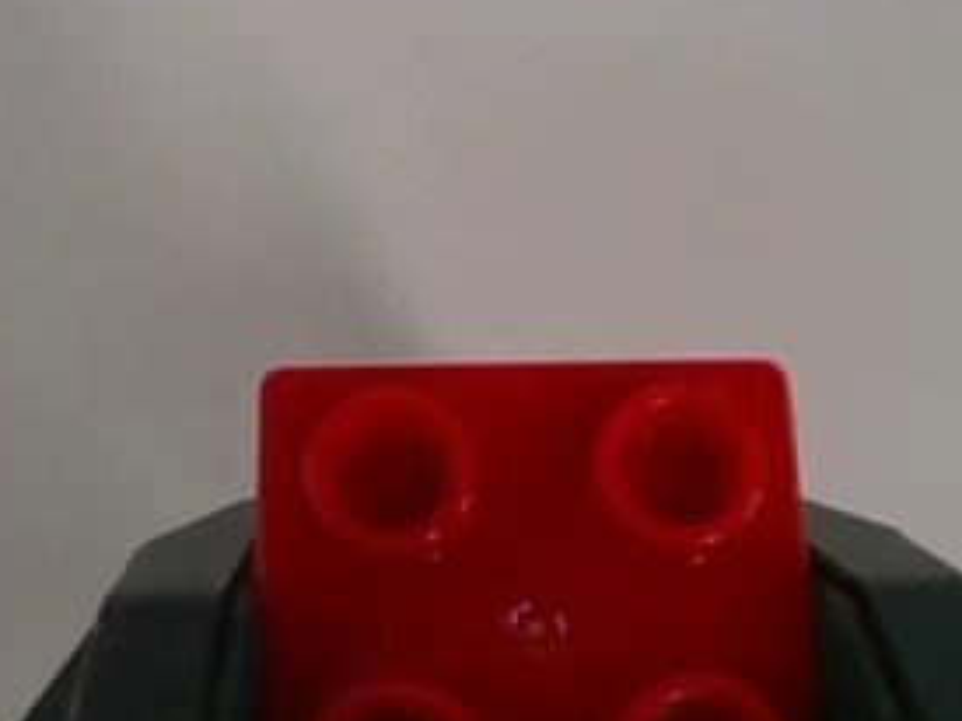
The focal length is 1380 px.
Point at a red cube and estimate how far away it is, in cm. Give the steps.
Location: (543, 687)
Edges: (263, 647), (808, 637)
Size in the image = sqrt((808 - 263)**2 + (647 - 637)**2) = 545 px
Physical size ~ 3.1 cm
Distance from the camera = focal length * physical size / size in the image = 1380 * 3.1 / 545 = 7.8 cm
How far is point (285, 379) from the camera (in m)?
0.08
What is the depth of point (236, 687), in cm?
7.1
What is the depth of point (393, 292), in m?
0.16
